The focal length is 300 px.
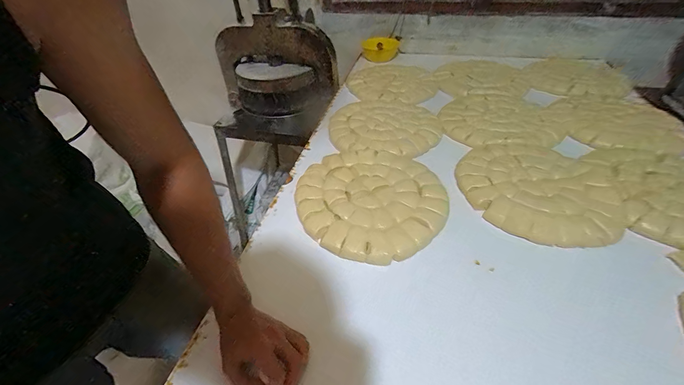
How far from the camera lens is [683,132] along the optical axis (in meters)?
0.737

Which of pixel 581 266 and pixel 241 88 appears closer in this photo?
pixel 581 266

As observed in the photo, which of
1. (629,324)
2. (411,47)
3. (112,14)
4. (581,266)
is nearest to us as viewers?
(112,14)

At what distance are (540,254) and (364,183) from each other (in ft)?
1.209

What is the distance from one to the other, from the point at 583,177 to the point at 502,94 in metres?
0.465

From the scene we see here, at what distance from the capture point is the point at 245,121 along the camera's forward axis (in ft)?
3.766

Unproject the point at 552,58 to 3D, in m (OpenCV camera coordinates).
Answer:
(0.804, -0.511, 1.153)

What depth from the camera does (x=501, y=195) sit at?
641mm

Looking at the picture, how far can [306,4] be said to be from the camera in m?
1.320

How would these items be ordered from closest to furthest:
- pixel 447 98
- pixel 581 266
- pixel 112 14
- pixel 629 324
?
pixel 112 14
pixel 629 324
pixel 581 266
pixel 447 98

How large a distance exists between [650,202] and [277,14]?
3.573 feet

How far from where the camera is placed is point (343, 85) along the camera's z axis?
1151 mm

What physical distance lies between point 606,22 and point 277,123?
1.210 meters

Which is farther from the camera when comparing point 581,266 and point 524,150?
point 524,150

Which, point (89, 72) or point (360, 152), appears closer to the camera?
point (89, 72)

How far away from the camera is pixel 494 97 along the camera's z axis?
1.006 m

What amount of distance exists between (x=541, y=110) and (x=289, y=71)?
82.3 centimetres

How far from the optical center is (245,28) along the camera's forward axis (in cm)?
103.2

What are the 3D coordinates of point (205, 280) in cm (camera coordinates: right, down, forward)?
(-19.3, 12.4, 42.4)

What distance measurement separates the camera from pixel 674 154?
2.313 feet

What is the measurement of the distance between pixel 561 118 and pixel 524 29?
0.554 m

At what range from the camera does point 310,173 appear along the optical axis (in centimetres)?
72.8

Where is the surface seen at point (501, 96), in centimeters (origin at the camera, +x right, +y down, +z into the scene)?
(53.5, -32.4, 101.2)
